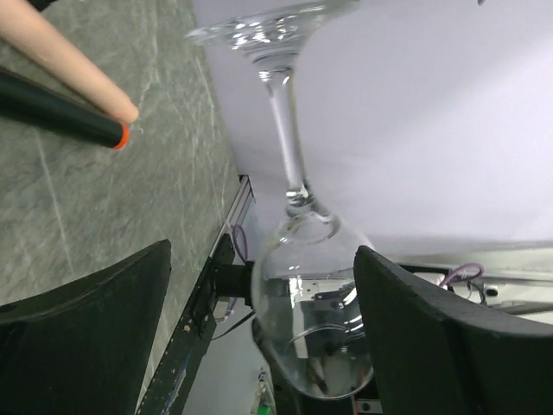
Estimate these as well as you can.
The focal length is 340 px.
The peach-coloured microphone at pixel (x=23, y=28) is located 26.6 cm from the end effector's fingertips.
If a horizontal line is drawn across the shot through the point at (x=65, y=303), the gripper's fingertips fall above it.
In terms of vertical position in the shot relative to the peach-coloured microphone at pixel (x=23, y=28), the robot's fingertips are further down.
